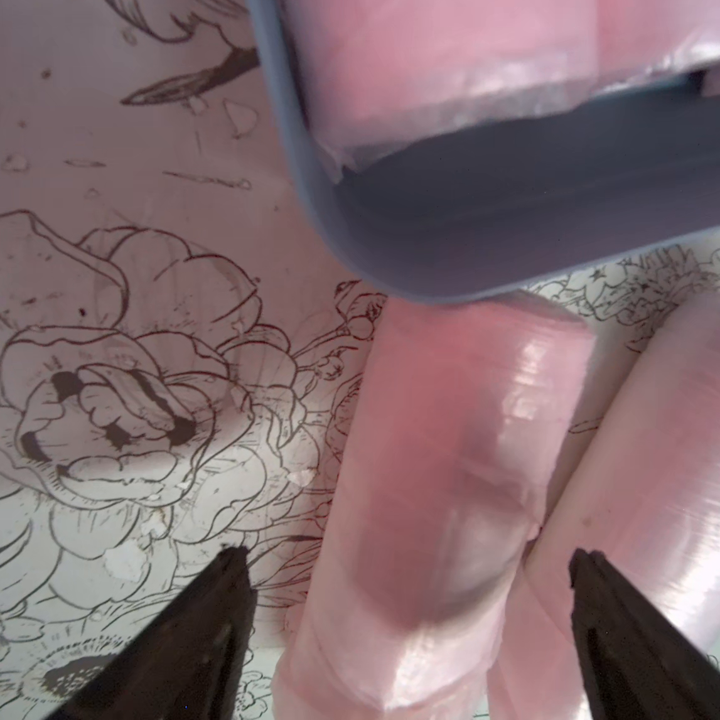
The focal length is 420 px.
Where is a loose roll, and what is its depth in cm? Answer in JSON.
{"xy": [439, 461], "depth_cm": 8.4}
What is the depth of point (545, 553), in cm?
13.8
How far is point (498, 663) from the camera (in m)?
0.135
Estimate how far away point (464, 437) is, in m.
0.081
